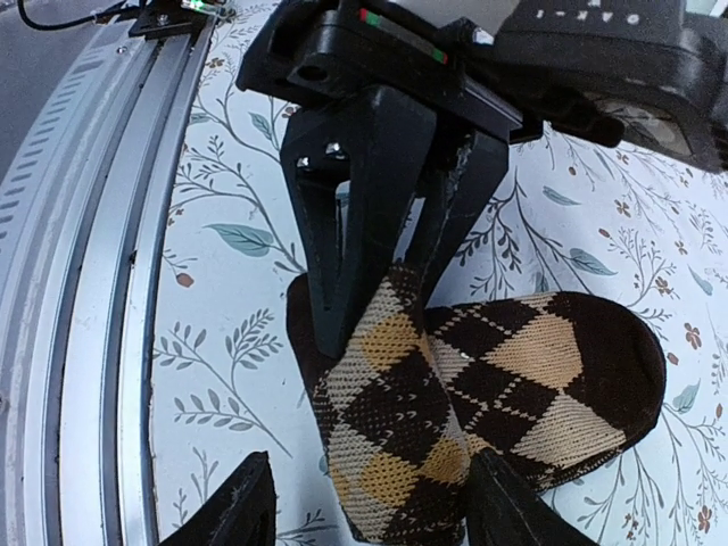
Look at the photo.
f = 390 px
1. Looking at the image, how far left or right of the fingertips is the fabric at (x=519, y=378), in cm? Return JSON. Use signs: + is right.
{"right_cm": 5.6}
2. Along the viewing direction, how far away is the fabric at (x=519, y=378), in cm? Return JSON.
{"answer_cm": 13.3}
